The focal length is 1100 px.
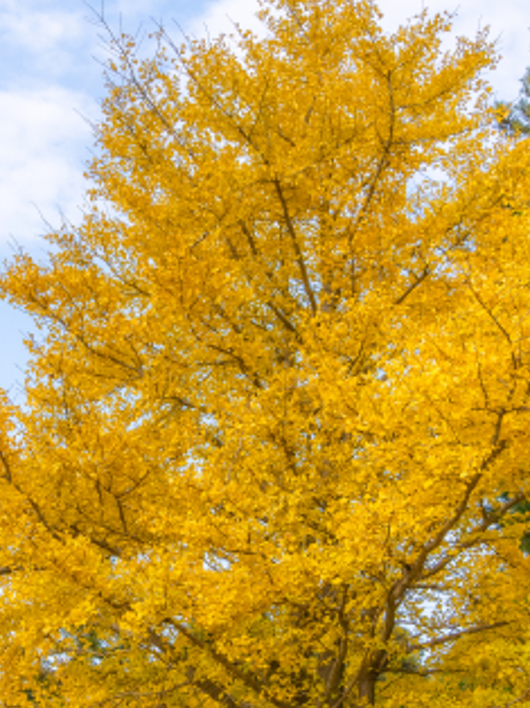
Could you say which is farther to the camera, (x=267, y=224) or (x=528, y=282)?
(x=267, y=224)

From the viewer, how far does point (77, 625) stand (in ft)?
24.6

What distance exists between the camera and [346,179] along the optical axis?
9493mm

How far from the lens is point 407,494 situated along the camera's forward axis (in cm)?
681

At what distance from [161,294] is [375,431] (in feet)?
7.49

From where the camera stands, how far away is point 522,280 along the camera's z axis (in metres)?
7.27

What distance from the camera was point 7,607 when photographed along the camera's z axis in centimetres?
831

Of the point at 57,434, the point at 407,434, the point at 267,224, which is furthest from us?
the point at 267,224

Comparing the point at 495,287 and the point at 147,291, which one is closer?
the point at 495,287

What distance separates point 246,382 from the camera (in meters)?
9.29

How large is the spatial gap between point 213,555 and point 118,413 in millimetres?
1429

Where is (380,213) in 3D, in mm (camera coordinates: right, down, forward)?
(957, -1167, 9508)

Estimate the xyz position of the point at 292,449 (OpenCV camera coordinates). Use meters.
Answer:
(0.21, 0.75, 8.53)

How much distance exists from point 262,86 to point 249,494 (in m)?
3.50

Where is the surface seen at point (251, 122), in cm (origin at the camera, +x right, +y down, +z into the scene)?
(-12, -187, 929)

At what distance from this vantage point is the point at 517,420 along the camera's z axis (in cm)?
676

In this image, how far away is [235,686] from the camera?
29.8 feet

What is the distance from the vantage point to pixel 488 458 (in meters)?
7.12

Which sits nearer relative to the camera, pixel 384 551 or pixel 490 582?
pixel 384 551

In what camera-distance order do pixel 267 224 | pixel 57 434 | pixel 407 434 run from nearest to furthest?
pixel 407 434
pixel 57 434
pixel 267 224

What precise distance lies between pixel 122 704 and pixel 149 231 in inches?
158

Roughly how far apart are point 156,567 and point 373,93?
14.7 ft

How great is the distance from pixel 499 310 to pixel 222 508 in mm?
2423
